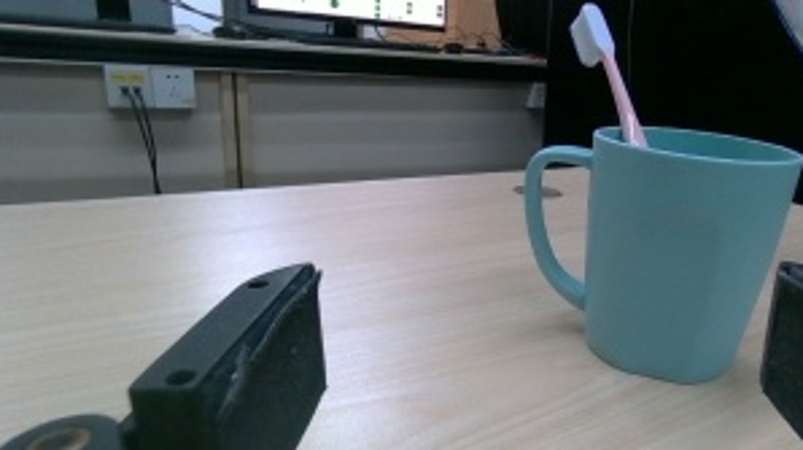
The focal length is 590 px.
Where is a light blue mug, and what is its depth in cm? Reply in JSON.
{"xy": [693, 195], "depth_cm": 22.1}
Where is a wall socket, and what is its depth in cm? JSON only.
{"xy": [165, 84], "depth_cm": 123.6}
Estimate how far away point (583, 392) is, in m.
0.25
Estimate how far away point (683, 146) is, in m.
0.29
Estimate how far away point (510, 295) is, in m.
0.33
